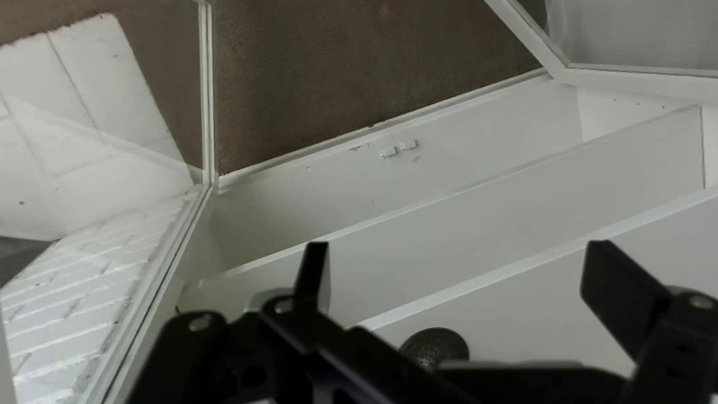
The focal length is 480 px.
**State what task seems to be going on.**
The gripper seems to be working at a white shelving unit, perhaps to handle a dark round object near its fingers, though the exact task isn't clear.

**Quick one: depth of the shelves at (503,220)? Round it.**
About 34 inches.

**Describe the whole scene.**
The camera looks at a tilted view of a white shelving unit with open glass-panelled doors, standing by a brown carpet-like surface. A white brick-patterned surface is visible on the left, and two small white pieces lie inside the unit. Black gripper fingers reach in from the bottom, with a dark round object between them.

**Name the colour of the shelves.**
White

